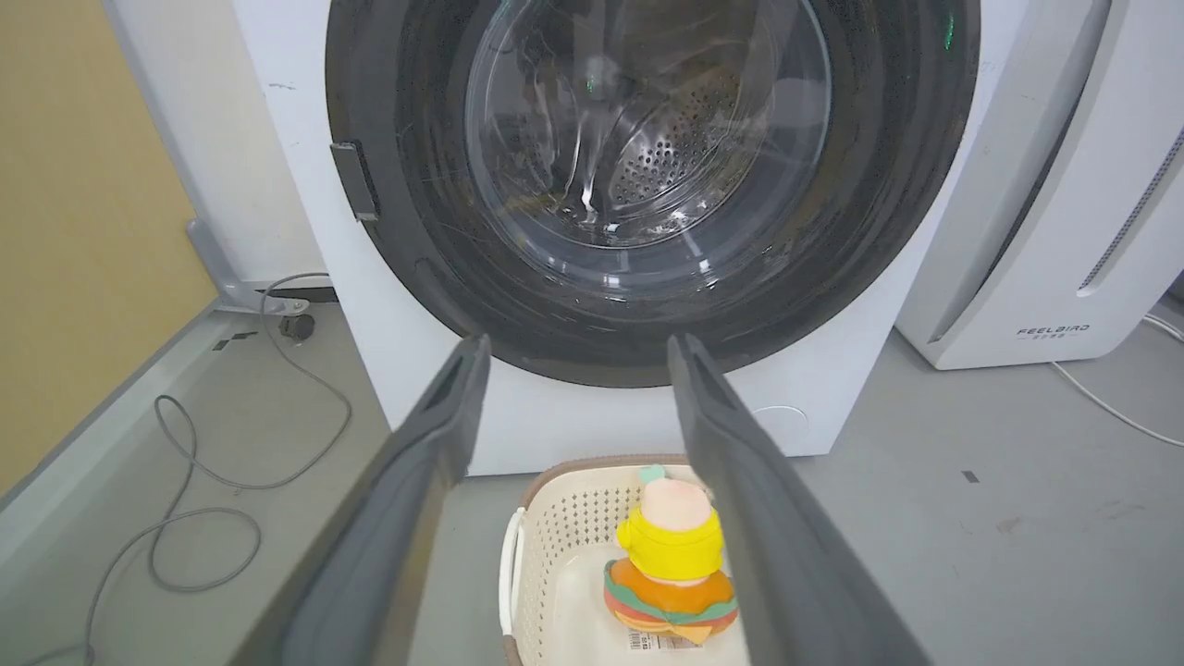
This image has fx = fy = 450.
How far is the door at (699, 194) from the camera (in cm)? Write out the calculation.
Physical size ≈ 47.4 cm
Opposite edges: (348, 194), (932, 194)
Apparent size = 932 - 348 = 584 px
Depth = focal length × physical size / apparent size = 450 × 47.4 / 584 = 36.5 cm
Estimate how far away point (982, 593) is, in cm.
51.7
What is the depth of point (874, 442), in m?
0.703
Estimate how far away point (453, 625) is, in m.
0.515
